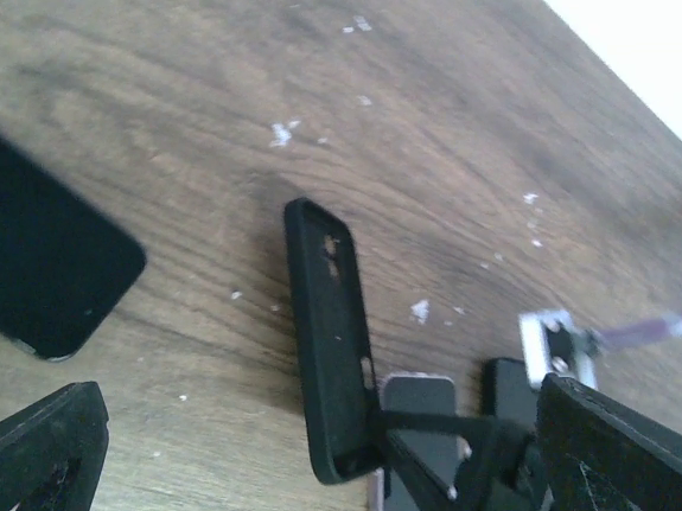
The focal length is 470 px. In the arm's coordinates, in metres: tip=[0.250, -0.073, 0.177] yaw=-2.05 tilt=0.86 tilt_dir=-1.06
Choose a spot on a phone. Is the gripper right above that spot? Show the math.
Phone: at (30, 259)
Going straight down, the gripper lands at: (142, 379)
Error right in the picture ≈ -0.057 m
Error up in the picture ≈ 0.055 m
Picture right, in the arm's axes = (cos(yaw), sin(yaw)) = (cos(-2.05), sin(-2.05)) = (-0.461, -0.887)
Picture up, in the arm's axes = (-sin(yaw), cos(yaw)) = (0.887, -0.461)
Move = error right × picture right + error up × picture up = -0.057 × (-0.461, -0.887) + 0.055 × (0.887, -0.461) = (0.075, 0.025) m
Target = tip + move = (0.250, -0.073) + (0.075, 0.025) = (0.325, -0.048) m
Length of the move = √(0.075² + 0.025²) = 0.079 m
Lined up (within 0.02 m)? 0.079 ≥ 0.02, so no
